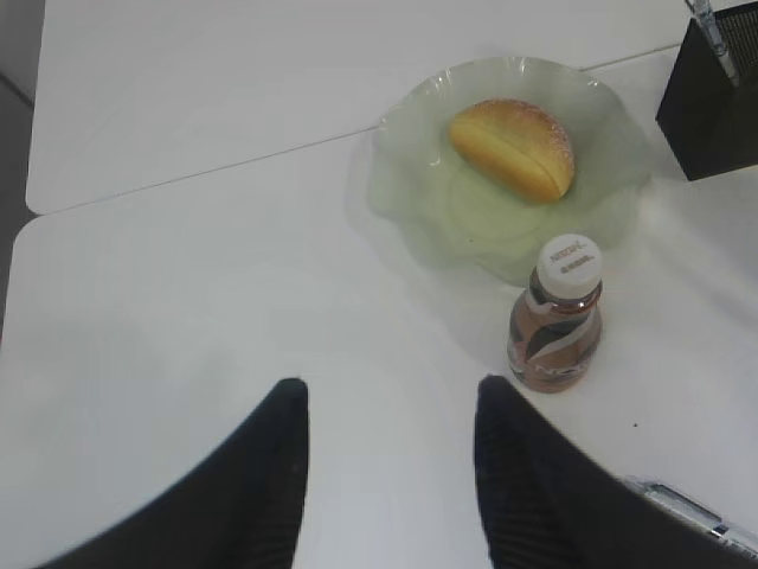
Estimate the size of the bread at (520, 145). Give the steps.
Actual size ≈ 10.9 cm
Edges: (463, 110), (572, 177)
Apparent size = √((572 - 463)² + (177 - 110)²) = 128 px
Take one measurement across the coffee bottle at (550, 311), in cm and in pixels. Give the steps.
Actual size ≈ 5.2 cm
Edges: (512, 308), (600, 317)
Apparent size = √((600 - 512)² + (317 - 308)²) = 88 px
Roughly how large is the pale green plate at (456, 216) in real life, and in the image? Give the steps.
Actual size ≈ 21.5 cm
Edges: (375, 138), (637, 195)
Apparent size = √((637 - 375)² + (195 - 138)²) = 268 px
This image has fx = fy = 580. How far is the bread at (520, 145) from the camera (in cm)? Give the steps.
Depth = focal length · actual size / apparent size = 580 · 10.9 / 128 = 49.4 cm
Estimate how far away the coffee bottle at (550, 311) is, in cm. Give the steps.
Depth = focal length · actual size / apparent size = 580 · 5.2 / 88 = 34.3 cm
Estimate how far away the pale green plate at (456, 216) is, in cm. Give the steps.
Depth = focal length · actual size / apparent size = 580 · 21.5 / 268 = 46.5 cm
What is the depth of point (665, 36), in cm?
56.3
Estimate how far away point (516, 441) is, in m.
0.092
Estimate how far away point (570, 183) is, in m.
0.470
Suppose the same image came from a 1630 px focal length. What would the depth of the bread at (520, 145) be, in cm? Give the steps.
Depth = focal length · actual size / apparent size = 1630 · 10.9 / 128 = 138.8 cm
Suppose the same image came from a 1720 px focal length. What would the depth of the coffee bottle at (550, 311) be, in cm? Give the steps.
Depth = focal length · actual size / apparent size = 1720 · 5.2 / 88 = 101.6 cm
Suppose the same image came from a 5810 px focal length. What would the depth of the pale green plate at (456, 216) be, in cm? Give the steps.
Depth = focal length · actual size / apparent size = 5810 · 21.5 / 268 = 466.1 cm
